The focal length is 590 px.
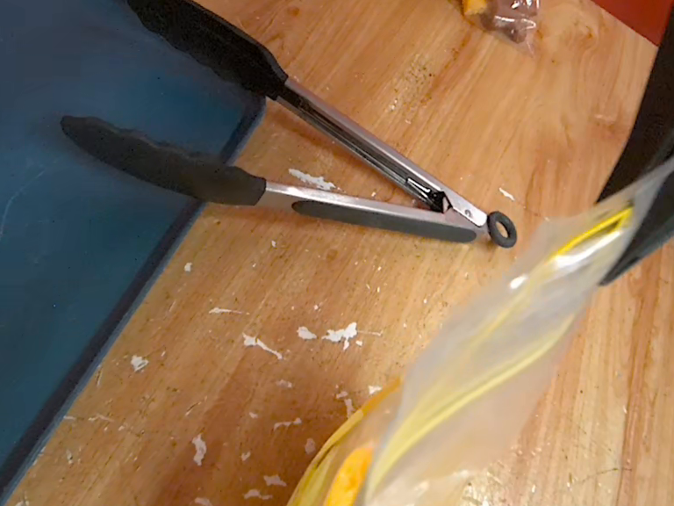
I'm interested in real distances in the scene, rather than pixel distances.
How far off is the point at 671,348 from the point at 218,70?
0.332m

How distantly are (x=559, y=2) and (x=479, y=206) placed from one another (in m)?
0.280

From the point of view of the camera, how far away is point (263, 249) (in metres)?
0.312

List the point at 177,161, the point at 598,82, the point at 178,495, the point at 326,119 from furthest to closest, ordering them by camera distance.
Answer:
the point at 598,82
the point at 326,119
the point at 177,161
the point at 178,495

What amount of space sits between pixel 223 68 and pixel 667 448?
0.332 m

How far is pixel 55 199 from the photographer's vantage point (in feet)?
0.921

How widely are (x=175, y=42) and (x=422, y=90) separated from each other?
0.174 meters

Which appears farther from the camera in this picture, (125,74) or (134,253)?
(125,74)

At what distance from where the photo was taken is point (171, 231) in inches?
11.60

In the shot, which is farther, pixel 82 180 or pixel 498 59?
pixel 498 59

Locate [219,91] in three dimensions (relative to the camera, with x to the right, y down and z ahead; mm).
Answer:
(-69, -90, 347)

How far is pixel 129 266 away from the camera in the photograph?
279 millimetres

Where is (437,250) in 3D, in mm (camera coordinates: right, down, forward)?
(60, -2, 353)

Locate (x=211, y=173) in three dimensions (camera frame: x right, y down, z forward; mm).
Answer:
(-60, -36, 281)

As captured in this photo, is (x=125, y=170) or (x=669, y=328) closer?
(x=125, y=170)

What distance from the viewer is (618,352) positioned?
0.366 m

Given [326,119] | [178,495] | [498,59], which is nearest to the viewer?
[178,495]

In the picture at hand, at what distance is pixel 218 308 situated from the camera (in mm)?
288

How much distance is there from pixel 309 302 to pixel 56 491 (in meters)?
0.135

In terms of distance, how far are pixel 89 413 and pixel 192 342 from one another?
0.051 metres

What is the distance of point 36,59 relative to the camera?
0.313 meters

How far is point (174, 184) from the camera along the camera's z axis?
11.31 inches

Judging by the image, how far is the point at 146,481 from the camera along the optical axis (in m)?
0.244
